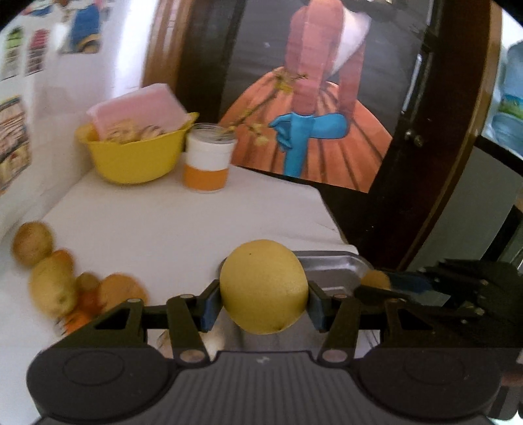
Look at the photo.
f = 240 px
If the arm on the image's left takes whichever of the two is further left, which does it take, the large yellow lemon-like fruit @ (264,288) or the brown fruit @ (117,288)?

the brown fruit

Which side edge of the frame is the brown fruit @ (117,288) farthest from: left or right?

right

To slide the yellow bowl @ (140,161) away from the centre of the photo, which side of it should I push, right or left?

right

